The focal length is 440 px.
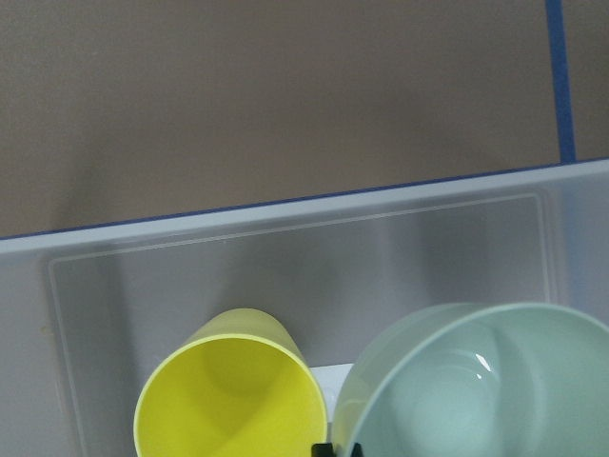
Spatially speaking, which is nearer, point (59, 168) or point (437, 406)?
point (437, 406)

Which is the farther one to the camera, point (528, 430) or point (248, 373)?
point (248, 373)

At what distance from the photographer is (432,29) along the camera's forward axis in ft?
0.850

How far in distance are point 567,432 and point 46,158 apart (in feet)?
0.941

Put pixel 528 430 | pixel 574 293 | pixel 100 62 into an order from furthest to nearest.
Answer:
pixel 574 293 > pixel 100 62 > pixel 528 430

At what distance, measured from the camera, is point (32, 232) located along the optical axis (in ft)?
0.786

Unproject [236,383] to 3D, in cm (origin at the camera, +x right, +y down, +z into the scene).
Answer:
(-3.9, 8.6, 25.2)

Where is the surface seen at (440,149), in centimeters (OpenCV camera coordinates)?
(8.0, -4.9, 26.3)

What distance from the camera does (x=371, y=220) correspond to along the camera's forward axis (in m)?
0.261

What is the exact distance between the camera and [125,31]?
240mm

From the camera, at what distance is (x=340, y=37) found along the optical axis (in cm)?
25.3

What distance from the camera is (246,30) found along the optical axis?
0.811ft

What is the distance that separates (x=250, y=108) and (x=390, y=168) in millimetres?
88

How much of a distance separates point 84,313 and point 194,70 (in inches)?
5.81

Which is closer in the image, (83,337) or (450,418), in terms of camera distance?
(450,418)

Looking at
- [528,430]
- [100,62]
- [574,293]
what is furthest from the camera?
[574,293]

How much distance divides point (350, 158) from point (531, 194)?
11.5 cm

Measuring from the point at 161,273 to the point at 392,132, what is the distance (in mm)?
155

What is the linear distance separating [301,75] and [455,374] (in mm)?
178

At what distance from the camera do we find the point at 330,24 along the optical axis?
0.828ft

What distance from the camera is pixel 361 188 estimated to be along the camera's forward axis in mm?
260

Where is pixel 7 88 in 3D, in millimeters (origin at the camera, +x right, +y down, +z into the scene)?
(-158, -76, 234)

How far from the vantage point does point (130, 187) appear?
0.244m
